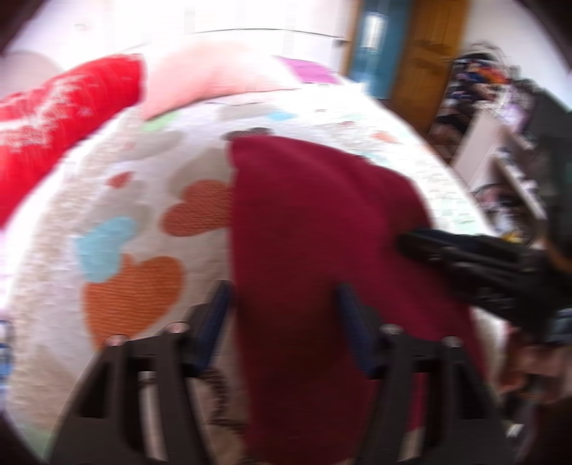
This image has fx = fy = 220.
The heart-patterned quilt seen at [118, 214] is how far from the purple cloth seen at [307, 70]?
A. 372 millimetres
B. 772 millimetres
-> B.
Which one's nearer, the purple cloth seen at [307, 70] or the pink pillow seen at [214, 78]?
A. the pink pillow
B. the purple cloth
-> A.
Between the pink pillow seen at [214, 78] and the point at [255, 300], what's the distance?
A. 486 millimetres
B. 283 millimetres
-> A.
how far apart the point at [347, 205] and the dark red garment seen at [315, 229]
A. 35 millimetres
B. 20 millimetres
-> A.
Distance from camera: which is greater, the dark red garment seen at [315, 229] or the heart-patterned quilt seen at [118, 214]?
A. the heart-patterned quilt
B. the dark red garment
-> A.
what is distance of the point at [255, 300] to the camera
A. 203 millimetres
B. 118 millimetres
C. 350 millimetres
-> B.
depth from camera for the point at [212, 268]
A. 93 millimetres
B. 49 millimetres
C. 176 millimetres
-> C.
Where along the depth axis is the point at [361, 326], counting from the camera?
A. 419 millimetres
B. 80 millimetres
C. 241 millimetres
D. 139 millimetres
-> B.
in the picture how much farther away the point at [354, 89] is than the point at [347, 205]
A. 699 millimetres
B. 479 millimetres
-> B.
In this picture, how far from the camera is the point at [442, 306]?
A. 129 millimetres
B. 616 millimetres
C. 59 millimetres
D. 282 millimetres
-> A.
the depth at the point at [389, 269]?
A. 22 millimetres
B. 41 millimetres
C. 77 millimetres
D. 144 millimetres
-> D.
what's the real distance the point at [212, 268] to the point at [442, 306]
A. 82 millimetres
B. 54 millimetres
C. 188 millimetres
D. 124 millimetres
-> C.
